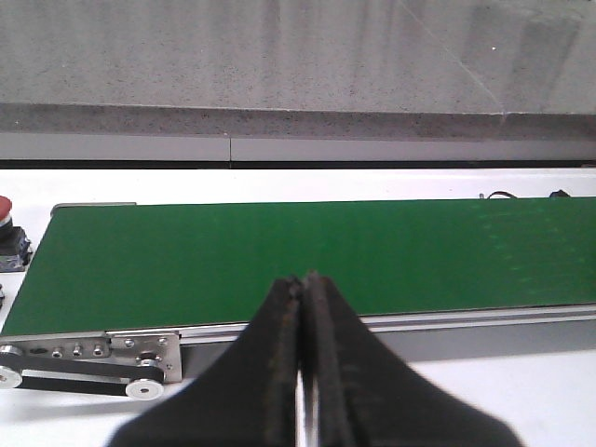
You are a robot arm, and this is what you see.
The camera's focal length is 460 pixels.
Relative to the camera, pixel <385, 47> sits at a depth of 31.2 in.
The photo places pixel <318, 281> at a depth of 4.2 in.
The distance from the camera to pixel <53, 33> is 28.6 in.
Pixel <544, 14> lies at roughly 41.1 in from the camera.
Between pixel <332, 361> and pixel <458, 351>, the nearer to the camera turns out to be pixel <332, 361>.
The estimated depth of pixel <84, 367> from the camera is 13.0 in.
The actual distance between pixel <318, 281> and pixel <544, 14> is close to 46.3 in.
